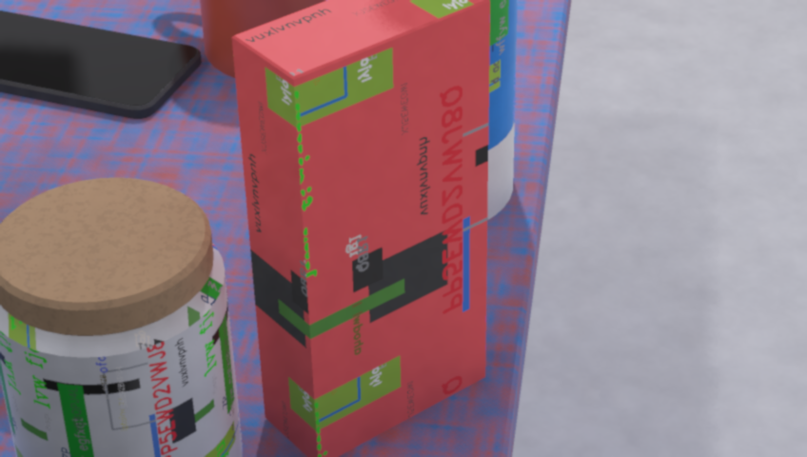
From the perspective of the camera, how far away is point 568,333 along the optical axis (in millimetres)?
2071

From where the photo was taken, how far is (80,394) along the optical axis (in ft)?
1.980

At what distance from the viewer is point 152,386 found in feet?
1.992

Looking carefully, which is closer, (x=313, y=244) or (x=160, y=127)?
(x=313, y=244)

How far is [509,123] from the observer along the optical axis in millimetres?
806

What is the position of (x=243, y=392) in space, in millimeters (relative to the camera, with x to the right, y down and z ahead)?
(-68, 69, 722)

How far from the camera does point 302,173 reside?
1.973 ft

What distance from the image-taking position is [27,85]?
0.916 m

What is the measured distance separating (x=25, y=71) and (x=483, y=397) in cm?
35.4

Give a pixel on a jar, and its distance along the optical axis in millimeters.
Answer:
[115,326], 591 millimeters

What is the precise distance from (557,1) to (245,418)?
39.1cm

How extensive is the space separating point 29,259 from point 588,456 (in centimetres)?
135.5

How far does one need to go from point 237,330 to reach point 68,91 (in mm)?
220

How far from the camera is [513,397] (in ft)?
2.356

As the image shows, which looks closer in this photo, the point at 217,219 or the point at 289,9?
the point at 217,219

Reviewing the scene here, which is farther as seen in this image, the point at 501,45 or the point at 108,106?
the point at 108,106

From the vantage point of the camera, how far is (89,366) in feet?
1.954

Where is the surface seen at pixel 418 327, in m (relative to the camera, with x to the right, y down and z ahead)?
(0.006, 0.039, 0.682)
